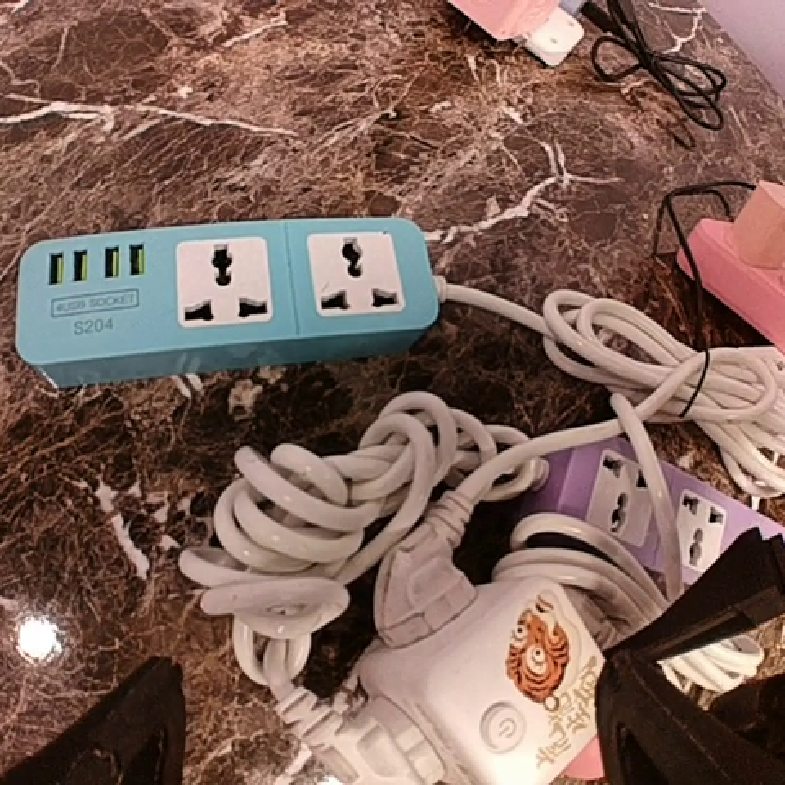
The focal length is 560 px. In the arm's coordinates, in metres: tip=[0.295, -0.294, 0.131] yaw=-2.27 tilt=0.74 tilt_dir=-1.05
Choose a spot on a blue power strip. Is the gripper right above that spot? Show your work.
Blue power strip: pixel (144, 303)
Where the gripper would land: (324, 633)
Offset right in the image ~ -0.064 m
Offset up in the image ~ 0.108 m
Image right, in the arm's axes = (cos(yaw), sin(yaw)) = (cos(-2.27), sin(-2.27)) = (-0.644, -0.765)
Image up, in the arm's axes = (-sin(yaw), cos(yaw)) = (0.765, -0.644)
Move = offset right * image right + offset up * image up = -0.064 * (-0.644, -0.765) + 0.108 * (0.765, -0.644) = (0.124, -0.021) m
New position = tip + move = (0.295, -0.294) + (0.124, -0.021) = (0.419, -0.315) m
Length of the move = sqrt(0.124**2 + (-0.021)**2) = 0.126 m
Lined up (within 0.02 m)? 0.126 >= 0.02, so no
